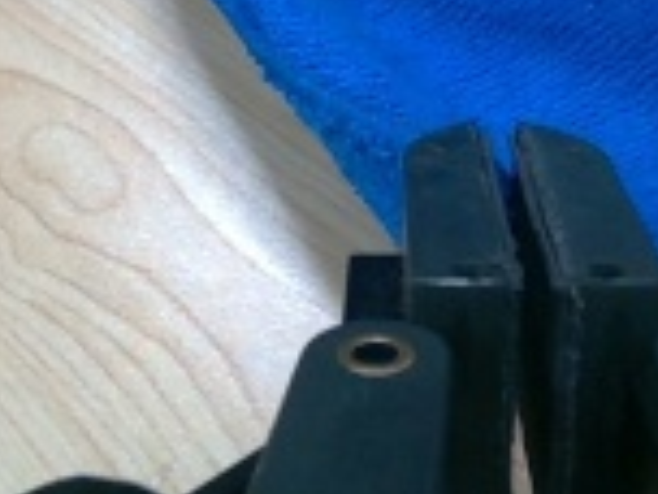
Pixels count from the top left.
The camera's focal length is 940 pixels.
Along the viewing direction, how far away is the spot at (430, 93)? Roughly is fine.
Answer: 160mm.
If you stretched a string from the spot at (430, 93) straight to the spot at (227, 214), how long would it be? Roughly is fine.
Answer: 40mm.
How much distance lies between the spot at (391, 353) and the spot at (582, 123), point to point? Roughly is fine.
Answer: 90mm.
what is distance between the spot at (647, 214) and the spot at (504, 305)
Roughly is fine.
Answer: 64mm.
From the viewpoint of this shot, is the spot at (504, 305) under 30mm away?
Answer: No.
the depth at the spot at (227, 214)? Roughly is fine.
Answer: 159mm.
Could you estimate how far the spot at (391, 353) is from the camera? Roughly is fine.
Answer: 72mm.
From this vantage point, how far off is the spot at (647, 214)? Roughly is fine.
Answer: 131mm.
